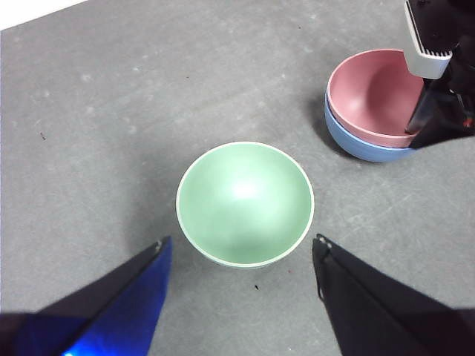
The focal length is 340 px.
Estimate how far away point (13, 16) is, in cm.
62.6
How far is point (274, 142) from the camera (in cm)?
49.8
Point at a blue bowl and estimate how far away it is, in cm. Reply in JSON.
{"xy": [360, 148], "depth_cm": 41.8}
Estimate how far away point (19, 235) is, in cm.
43.1
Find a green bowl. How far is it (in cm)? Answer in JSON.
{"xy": [245, 196], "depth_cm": 43.9}
